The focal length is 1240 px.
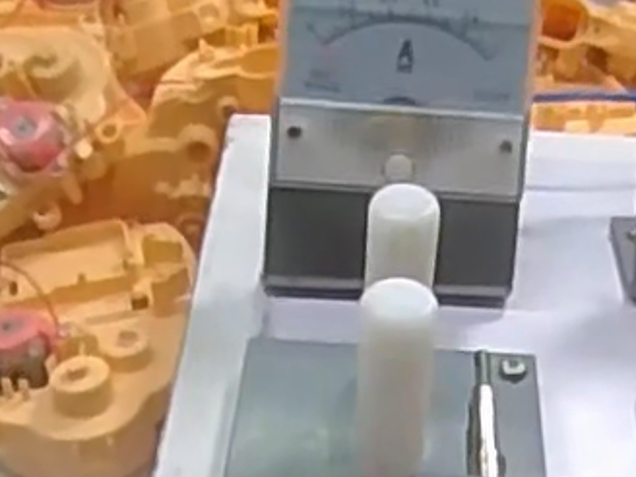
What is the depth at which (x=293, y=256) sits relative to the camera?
0.326m

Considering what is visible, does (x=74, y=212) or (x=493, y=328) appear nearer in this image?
(x=493, y=328)

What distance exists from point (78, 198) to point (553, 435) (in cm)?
19.2

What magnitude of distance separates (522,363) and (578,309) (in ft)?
0.132

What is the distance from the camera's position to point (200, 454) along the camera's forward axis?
281 mm

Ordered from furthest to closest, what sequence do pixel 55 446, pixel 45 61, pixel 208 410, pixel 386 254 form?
pixel 45 61
pixel 55 446
pixel 208 410
pixel 386 254

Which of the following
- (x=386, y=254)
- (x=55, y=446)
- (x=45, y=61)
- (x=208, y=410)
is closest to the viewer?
(x=386, y=254)

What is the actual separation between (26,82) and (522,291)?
178 millimetres

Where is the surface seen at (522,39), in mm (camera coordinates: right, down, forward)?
(51, -50, 310)

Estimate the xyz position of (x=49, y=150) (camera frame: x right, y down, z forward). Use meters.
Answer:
(-0.083, -0.027, 0.395)

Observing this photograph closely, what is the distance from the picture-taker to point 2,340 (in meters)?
0.358

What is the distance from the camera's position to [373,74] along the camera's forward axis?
0.314 metres

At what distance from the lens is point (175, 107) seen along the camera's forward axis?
0.416 metres

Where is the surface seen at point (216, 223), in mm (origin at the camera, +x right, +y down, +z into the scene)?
(-28, -4, 352)

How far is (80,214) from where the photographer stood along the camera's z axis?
1.361 feet

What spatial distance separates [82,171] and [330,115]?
124mm

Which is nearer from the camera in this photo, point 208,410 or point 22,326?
point 208,410

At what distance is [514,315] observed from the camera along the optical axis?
1.060ft

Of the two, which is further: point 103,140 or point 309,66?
point 103,140

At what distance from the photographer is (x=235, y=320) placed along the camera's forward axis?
31.7 cm

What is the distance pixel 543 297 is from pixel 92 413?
12.8 cm

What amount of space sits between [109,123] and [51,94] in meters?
0.021

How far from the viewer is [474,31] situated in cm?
31.1
